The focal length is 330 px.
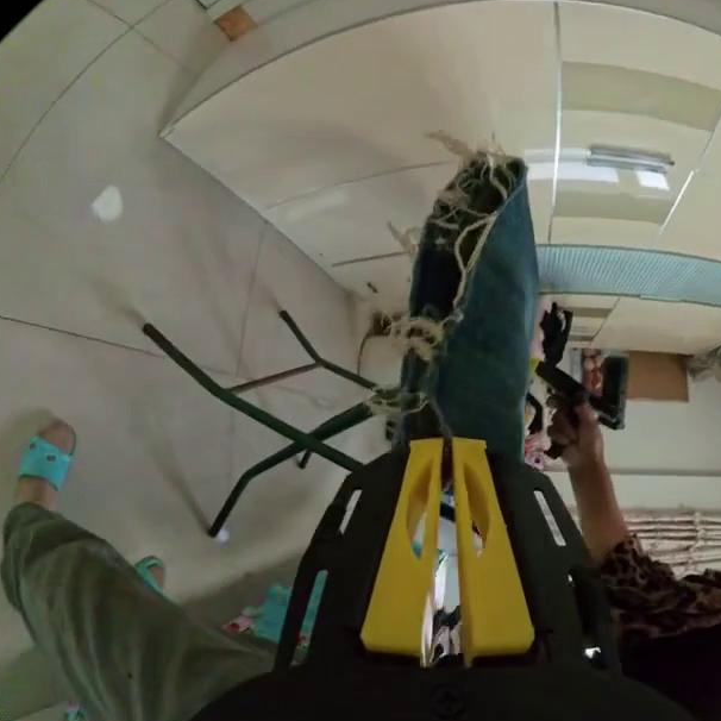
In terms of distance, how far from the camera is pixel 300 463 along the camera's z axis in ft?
4.52

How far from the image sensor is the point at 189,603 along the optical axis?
2.589 feet

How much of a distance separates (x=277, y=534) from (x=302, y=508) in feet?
0.62

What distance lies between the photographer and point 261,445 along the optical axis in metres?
1.20

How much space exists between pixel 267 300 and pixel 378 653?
1.30m

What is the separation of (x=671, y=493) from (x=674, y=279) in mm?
2030

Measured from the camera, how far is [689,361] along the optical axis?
6.368ft

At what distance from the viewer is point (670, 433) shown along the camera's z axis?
78.19 inches

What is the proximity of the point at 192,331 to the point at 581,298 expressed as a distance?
5.751 ft

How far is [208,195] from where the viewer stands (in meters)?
0.99

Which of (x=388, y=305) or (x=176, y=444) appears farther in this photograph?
(x=388, y=305)

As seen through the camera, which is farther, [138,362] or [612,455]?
[612,455]

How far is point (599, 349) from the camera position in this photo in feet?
7.69

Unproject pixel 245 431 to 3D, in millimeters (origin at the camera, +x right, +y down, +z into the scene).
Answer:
(-408, 228, 1138)

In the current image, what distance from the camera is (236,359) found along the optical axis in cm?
112.2

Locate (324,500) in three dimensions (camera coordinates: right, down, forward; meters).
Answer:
(-0.193, 0.656, 1.518)

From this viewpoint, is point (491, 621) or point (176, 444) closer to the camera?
point (491, 621)

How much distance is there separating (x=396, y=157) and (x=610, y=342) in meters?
2.22

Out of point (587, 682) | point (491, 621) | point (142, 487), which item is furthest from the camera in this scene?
point (142, 487)

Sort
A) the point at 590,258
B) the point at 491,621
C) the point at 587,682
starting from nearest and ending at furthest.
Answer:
1. the point at 587,682
2. the point at 491,621
3. the point at 590,258

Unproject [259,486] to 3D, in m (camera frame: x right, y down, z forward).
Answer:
(-0.387, 0.440, 1.164)

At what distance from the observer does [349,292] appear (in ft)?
5.98

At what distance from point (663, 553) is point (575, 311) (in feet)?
7.06
